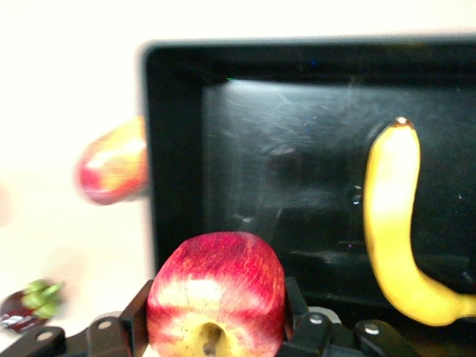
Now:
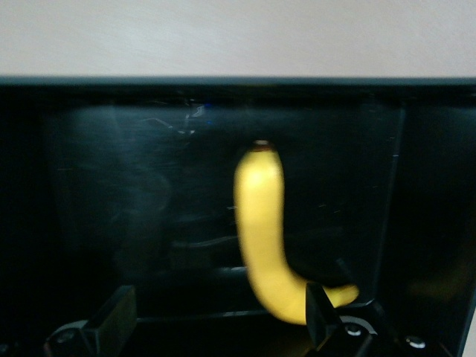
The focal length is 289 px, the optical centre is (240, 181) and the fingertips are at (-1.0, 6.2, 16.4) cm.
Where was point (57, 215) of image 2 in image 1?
[201, 174]
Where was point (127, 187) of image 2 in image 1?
[260, 157]
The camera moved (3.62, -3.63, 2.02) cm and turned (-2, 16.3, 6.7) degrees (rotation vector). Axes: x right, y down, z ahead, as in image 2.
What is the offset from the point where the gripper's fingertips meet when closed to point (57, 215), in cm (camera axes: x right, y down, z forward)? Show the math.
In image 1: (201, 174)
Lens distortion: small
Without the rotation = (201, 174) rotated by (2, -16.3, -6.7) degrees = (110, 173)
Parallax in x = 110 − 57 = 53 px
Pixels from centre = 110 − 240 = -130 px
Depth = (focal length × move right − pixels from centre × move ahead) ÷ parallax = (289 × 3.62 − (-130) × 2.02) ÷ 53 = (1046.18 − (-262.6)) ÷ 53 = 1308.78 ÷ 53 = 24.7 cm
Right of the camera ≈ -15.8 cm
Down from the camera ≈ 2.9 cm
From the fingertips = (right, down, depth) − fingertips = (-15.8, 2.9, 24.7) − (-1.0, 6.2, 16.4) = (-14.8, -3.3, 8.3) cm
Would the fingertips close on that exact spot? no
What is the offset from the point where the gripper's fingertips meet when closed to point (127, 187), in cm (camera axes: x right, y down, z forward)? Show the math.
In image 1: (260, 157)
Lens distortion: small
Without the rotation = (260, 157) rotated by (2, -16.3, -6.7) degrees = (173, 149)
Parallax in x = 173 − 127 = 46 px
Pixels from centre = 173 − 240 = -67 px
Depth = (focal length × move right − pixels from centre × move ahead) ÷ parallax = (289 × 3.62 − (-67) × 2.02) ÷ 46 = (1046.18 − (-135.34)) ÷ 46 = 1181.52 ÷ 46 = 25.7 cm
Right of the camera = (x − centre x) × depth ÷ focal length = (127 − 240) × 25.7 ÷ 289 = -10.0 cm
Down from the camera = (y − centre y) × depth ÷ focal length = (187 − 181) × 25.7 ÷ 289 = 0.5 cm
From the fingertips = (right, down, depth) − fingertips = (-10.0, 0.5, 25.7) − (-1.0, 6.2, 16.4) = (-9.0, -5.7, 9.3) cm
Would the fingertips close on that exact spot? no
